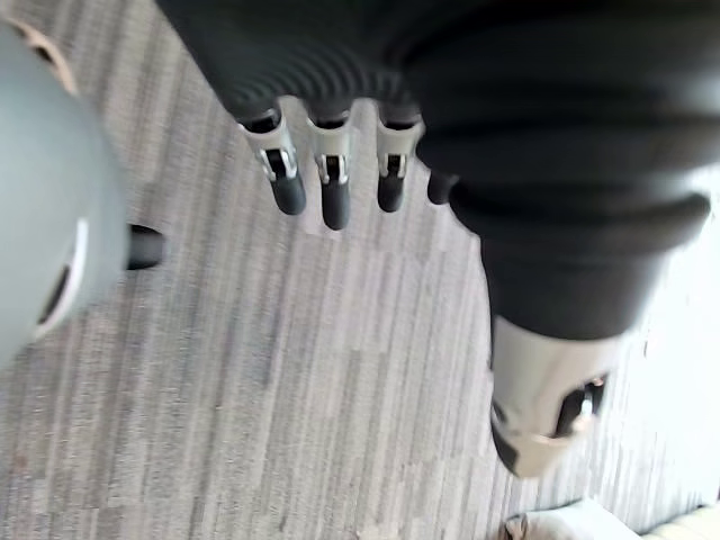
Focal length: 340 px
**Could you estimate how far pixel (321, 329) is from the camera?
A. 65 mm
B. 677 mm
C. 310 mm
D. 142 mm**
B

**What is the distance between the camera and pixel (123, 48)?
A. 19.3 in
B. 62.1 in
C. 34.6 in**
A

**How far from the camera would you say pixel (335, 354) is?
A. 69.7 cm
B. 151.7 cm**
A

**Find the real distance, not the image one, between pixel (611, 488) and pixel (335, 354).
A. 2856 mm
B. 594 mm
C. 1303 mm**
C

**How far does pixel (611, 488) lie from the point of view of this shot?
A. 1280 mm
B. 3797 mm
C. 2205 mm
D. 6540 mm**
A

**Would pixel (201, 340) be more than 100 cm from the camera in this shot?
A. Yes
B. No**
B

